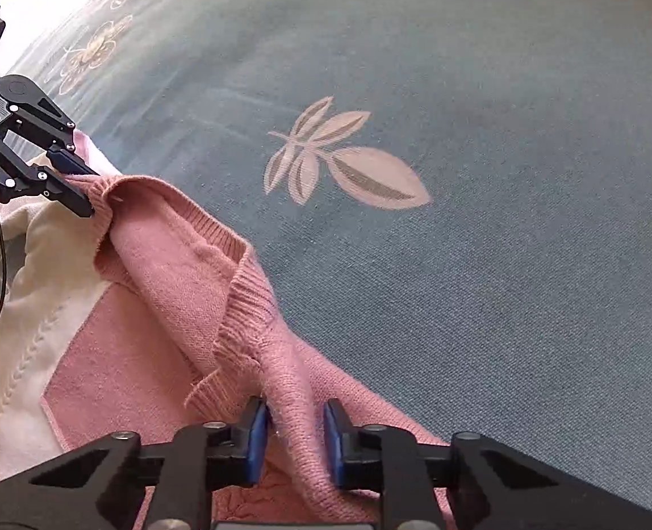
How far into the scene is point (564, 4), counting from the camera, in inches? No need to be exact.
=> It's 9 in away.
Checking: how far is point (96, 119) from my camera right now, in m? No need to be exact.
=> Depth: 0.40 m.
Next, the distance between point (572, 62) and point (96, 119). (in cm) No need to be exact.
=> Best guess: 45 cm.
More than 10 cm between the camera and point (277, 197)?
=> yes
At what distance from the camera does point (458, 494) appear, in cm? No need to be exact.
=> Close to 8 cm.
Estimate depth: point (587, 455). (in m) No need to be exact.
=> It's about 0.14 m away.
